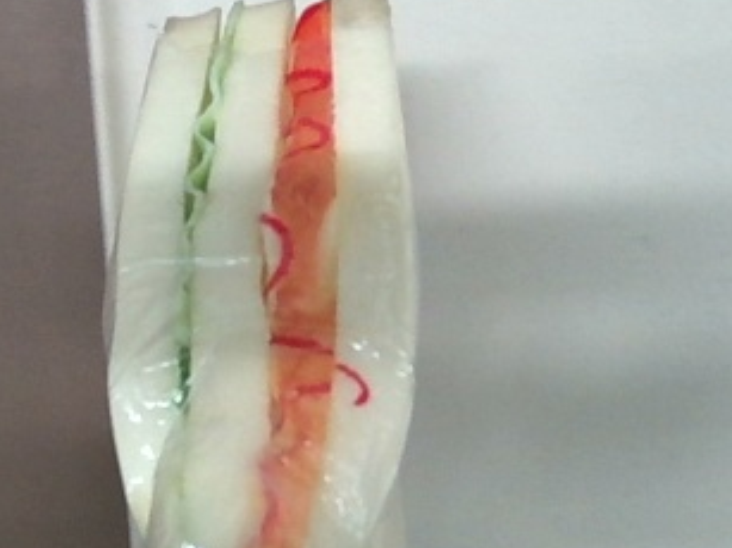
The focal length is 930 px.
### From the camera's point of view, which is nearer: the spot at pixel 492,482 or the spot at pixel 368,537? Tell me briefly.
The spot at pixel 368,537, it seems.

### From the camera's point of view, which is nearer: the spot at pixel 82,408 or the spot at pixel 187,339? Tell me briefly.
The spot at pixel 187,339, it seems.

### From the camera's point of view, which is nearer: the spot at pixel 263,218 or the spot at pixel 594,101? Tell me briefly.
The spot at pixel 263,218, it seems.

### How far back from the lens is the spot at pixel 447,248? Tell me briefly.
About 28.4 centimetres.

